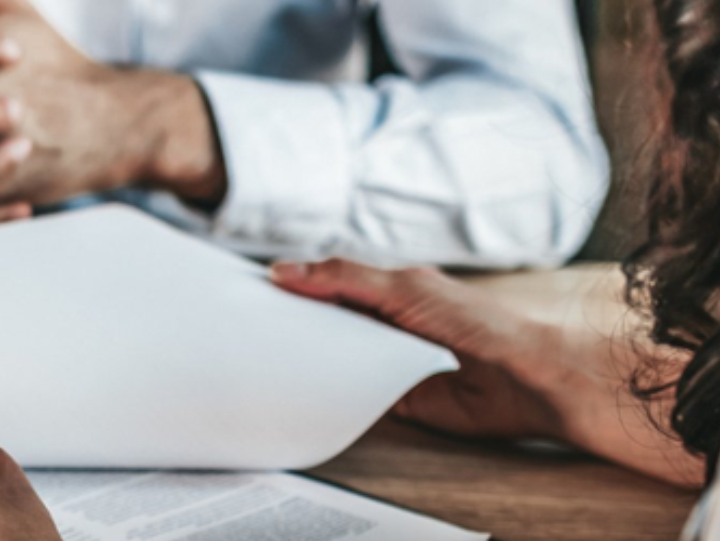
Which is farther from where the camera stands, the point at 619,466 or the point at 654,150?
the point at 619,466

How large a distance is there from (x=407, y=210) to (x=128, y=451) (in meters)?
0.55

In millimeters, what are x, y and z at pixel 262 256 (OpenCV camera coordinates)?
(-76, -11, 1188)

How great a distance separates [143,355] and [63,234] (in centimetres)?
11

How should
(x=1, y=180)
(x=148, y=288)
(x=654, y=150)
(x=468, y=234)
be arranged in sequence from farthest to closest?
(x=468, y=234) → (x=1, y=180) → (x=148, y=288) → (x=654, y=150)

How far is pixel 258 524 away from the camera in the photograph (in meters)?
0.67

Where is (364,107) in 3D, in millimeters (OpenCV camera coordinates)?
(2, -128, 1215)

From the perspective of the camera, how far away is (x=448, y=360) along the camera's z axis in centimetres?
78

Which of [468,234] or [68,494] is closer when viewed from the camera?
[68,494]

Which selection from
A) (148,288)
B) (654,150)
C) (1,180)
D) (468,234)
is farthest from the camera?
(468,234)

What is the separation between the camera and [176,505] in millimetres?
681

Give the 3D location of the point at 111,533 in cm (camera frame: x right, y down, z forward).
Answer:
(-11, 11, 64)

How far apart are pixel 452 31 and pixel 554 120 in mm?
118

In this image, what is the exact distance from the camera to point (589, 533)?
0.72 m

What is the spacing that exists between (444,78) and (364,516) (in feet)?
2.21

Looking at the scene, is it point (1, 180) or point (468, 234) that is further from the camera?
point (468, 234)

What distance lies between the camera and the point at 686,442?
611 mm

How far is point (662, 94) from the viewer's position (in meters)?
0.59

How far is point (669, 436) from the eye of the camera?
74 centimetres

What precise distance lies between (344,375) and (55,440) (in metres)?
0.15

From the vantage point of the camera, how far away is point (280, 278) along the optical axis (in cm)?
86

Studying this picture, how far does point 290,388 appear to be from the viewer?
74 centimetres

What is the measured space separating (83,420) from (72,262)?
0.11 m
